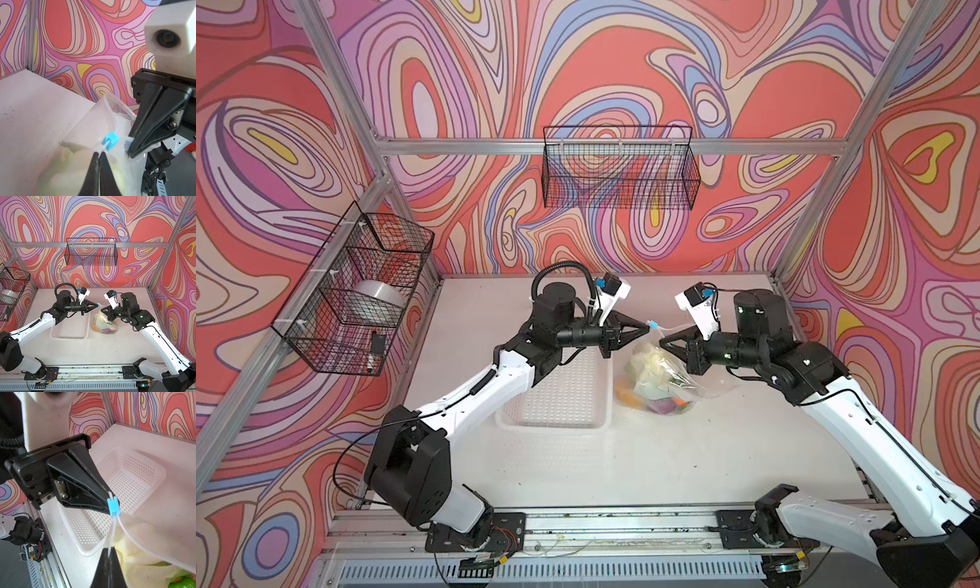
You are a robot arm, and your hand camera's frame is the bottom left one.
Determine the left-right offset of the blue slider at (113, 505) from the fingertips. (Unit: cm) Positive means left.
-0.6
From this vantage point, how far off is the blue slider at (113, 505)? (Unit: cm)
10.2
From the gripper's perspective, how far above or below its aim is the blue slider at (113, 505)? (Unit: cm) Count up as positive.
+3.0
